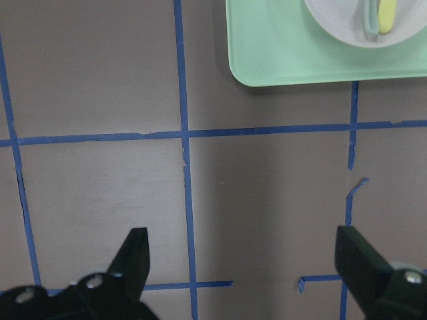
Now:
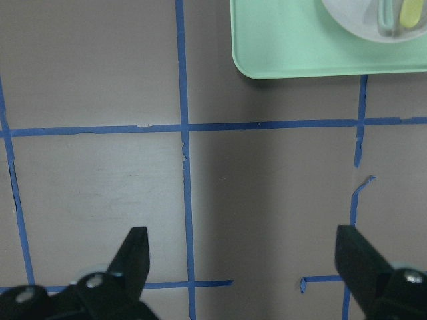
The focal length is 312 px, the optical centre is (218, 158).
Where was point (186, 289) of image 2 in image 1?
[188, 289]
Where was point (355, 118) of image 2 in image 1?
[348, 122]
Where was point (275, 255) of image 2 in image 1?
[274, 255]
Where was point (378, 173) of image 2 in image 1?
[371, 175]
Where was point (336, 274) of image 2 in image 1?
[334, 274]
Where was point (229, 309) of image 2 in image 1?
[230, 309]
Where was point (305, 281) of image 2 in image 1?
[304, 280]
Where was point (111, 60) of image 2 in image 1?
[113, 71]
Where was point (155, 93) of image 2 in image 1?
[156, 101]
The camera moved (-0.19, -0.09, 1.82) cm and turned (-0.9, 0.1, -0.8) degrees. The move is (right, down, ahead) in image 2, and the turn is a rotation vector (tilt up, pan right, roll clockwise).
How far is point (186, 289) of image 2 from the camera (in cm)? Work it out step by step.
In image 1: (188, 289)
Lens distortion: small
Corrected for the turn = (188, 289) rotated by (0.9, -0.1, 0.8) degrees = (186, 283)
Disparity in y = 283 − 289 = -6 px, too small to triangulate
Depth ≈ 47.3 cm
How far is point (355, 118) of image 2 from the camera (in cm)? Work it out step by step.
In image 1: (348, 122)
Lens distortion: small
Corrected for the turn = (348, 122) rotated by (0.9, -0.1, 0.8) degrees = (348, 119)
Disparity in x = 348 − 355 = -7 px, too small to triangulate
Depth ≈ 42.3 cm
